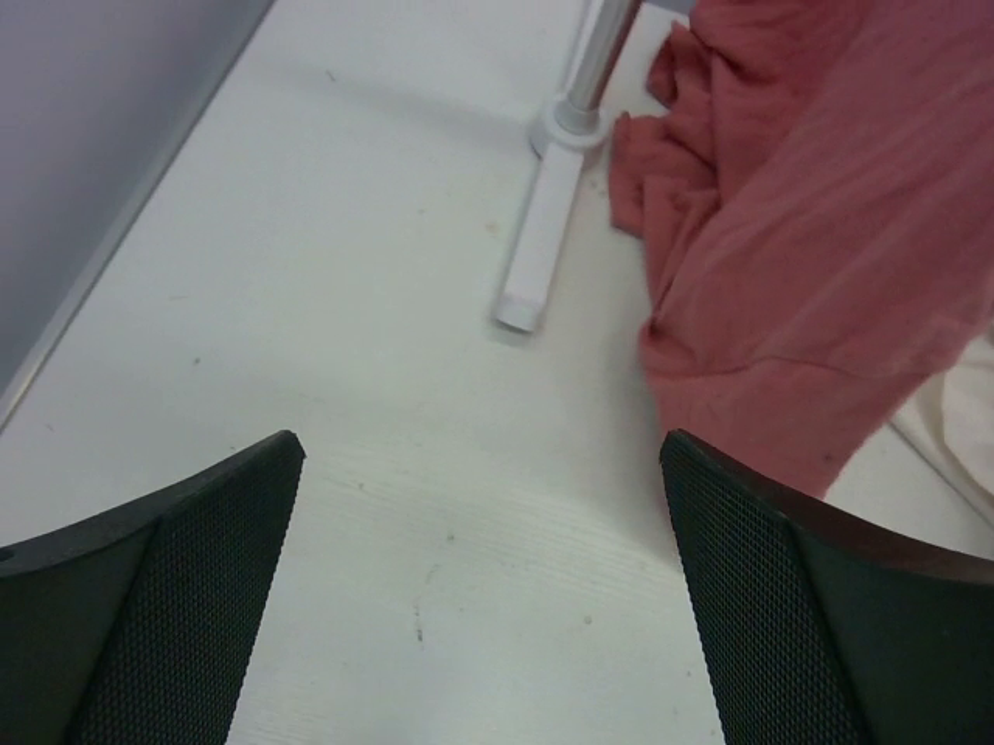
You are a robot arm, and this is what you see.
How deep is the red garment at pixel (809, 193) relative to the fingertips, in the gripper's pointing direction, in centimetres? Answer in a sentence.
The gripper's remaining advance to be level with the red garment at pixel (809, 193) is 16.1 centimetres.
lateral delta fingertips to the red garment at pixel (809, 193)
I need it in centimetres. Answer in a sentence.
I need to move sideways to line up with the red garment at pixel (809, 193), and the move is 14.6 centimetres to the right.
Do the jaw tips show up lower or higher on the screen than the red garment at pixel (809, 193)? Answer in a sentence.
In the picture, the jaw tips appear lower than the red garment at pixel (809, 193).
